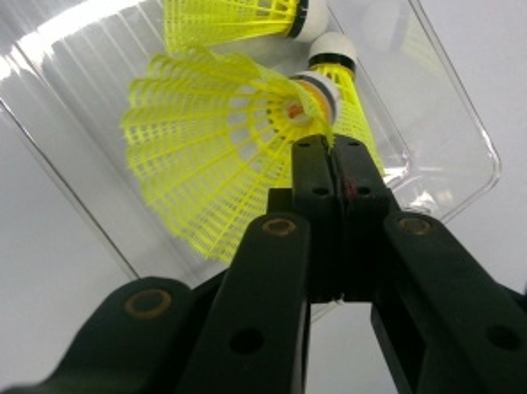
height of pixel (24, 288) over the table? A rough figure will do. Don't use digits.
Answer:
Zero centimetres.
